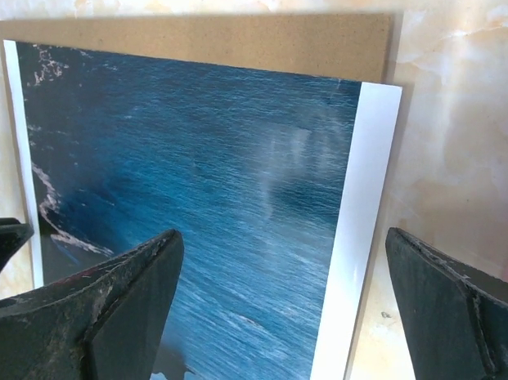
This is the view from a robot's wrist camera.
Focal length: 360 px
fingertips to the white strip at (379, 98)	68 millimetres.
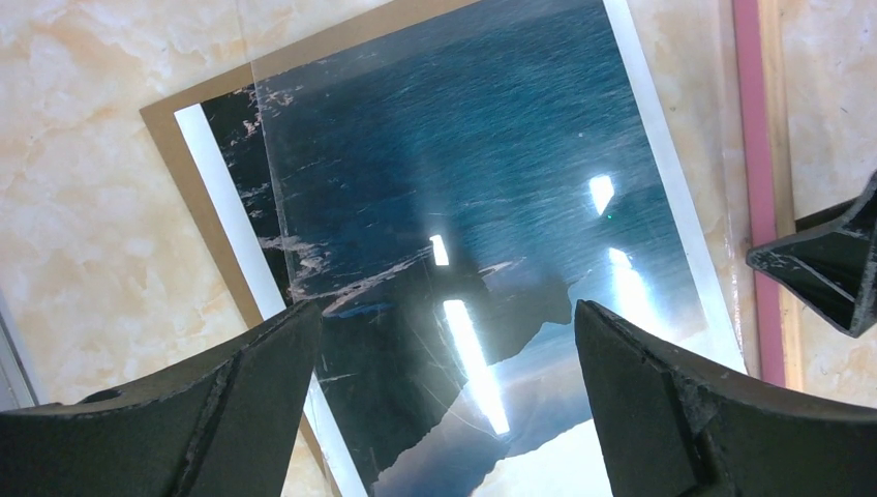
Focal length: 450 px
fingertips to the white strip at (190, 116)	228 millimetres.
